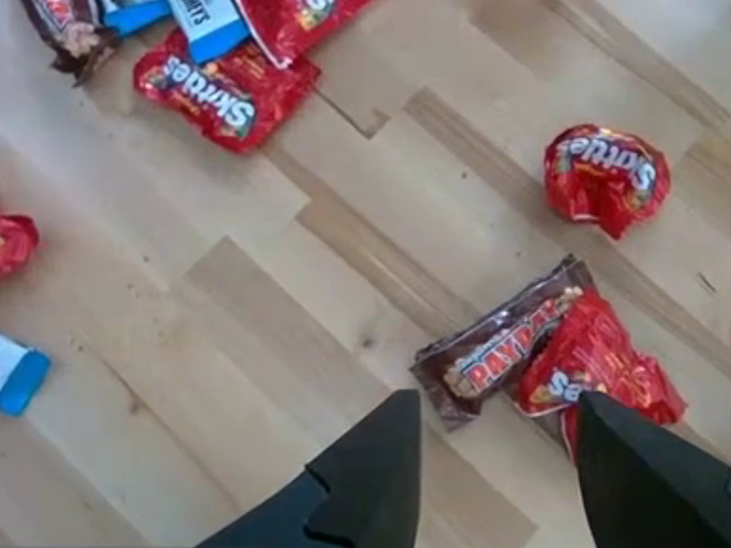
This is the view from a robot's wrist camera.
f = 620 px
| finger-to-brown bar at pixel (505,344) gap (centimeters) | 18.2 |
